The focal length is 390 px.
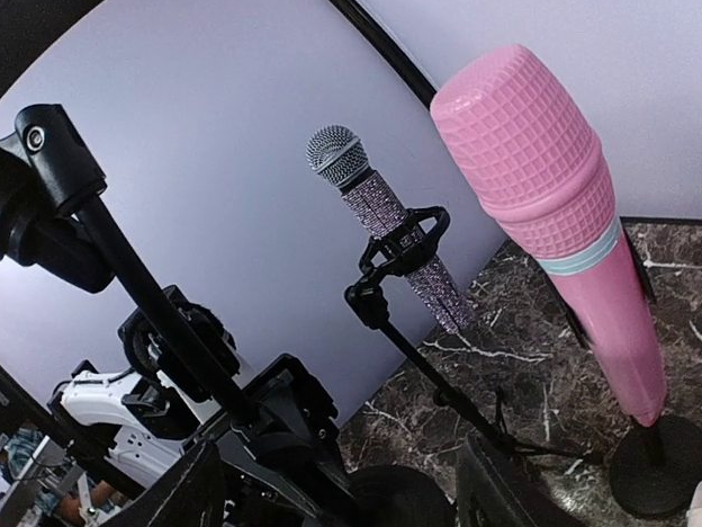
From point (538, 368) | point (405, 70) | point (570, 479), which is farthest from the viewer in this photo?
point (405, 70)

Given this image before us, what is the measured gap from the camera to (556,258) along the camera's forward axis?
113mm

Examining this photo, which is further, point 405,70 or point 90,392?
point 405,70

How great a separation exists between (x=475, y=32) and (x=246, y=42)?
1.345 ft

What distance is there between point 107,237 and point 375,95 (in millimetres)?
695

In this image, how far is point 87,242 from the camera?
12.1 centimetres

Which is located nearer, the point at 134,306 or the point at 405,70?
the point at 134,306

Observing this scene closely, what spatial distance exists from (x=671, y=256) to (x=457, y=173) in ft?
1.560

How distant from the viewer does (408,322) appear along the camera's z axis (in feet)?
2.536

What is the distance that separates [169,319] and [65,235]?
0.172 ft

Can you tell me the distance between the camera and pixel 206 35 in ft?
1.956

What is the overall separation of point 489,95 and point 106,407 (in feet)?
1.473

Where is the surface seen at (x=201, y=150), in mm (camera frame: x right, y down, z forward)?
(-259, -198, 620)

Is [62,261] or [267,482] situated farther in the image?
[267,482]

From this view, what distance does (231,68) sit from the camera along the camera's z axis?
62.0 cm

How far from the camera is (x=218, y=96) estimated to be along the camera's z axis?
619 mm

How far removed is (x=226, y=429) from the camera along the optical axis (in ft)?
0.666

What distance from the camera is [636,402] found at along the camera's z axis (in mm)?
160

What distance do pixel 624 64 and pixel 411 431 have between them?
61.8 cm

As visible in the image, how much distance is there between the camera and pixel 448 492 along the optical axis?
0.428 metres

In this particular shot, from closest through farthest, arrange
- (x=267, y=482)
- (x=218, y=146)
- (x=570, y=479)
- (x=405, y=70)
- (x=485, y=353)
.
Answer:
1. (x=267, y=482)
2. (x=570, y=479)
3. (x=485, y=353)
4. (x=218, y=146)
5. (x=405, y=70)

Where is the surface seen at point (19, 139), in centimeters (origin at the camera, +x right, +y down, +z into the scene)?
(-11.9, -4.5, 9.8)

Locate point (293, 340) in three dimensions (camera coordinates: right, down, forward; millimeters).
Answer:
(-108, 144, 706)
